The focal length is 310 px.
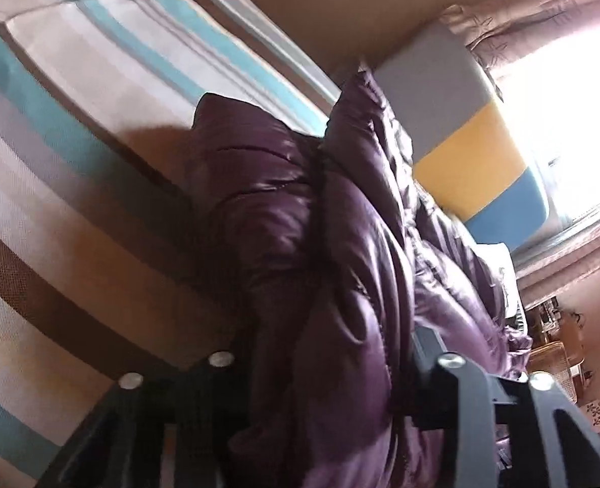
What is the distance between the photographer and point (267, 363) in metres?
0.082

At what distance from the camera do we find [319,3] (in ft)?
3.344

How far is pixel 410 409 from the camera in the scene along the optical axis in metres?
0.078

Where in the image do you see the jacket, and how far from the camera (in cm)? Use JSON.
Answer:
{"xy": [334, 252], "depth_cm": 9.3}

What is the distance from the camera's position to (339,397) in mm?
73

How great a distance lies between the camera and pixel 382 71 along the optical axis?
2.885ft

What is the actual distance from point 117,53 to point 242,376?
20.1 cm

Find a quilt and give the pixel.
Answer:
(56,100)

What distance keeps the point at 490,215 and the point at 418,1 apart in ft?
3.170

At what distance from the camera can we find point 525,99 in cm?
109.0

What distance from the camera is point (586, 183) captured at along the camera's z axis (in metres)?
1.191

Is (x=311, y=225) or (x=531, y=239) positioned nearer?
(x=311, y=225)

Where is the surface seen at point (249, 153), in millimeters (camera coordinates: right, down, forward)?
(-20, -34, 115)

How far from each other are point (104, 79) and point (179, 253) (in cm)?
11.3

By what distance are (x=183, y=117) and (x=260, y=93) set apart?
0.332ft

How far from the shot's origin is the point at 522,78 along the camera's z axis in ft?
3.389

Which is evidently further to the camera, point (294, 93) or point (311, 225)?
point (294, 93)

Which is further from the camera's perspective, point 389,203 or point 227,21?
point 227,21

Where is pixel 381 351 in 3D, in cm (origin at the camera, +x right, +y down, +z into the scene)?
(2.2, 3.0, 8.1)
